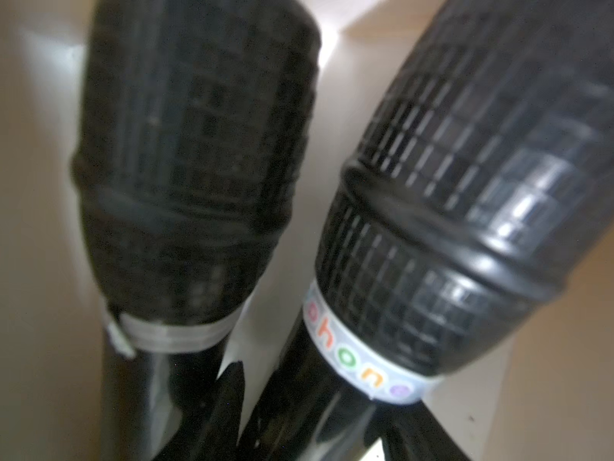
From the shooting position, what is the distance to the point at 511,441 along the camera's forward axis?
94 millimetres

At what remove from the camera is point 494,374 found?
0.293ft

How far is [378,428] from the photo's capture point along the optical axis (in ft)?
0.215

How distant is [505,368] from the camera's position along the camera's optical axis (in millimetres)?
88

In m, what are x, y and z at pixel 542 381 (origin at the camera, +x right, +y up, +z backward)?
(0.081, -0.049, -0.088)

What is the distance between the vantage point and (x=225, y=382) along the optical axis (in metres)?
0.081

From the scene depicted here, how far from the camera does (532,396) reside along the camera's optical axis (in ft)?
0.294

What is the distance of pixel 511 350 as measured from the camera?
8.7 centimetres

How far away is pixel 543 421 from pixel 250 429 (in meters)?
0.102

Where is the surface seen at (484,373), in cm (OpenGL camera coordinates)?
(6.2, -4.7, -8.9)

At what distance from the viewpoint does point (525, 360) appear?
0.285ft

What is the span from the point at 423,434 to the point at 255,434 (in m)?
0.046

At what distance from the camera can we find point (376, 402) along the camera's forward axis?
6.1 centimetres

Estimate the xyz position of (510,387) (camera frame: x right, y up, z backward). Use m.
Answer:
(0.072, -0.052, -0.090)
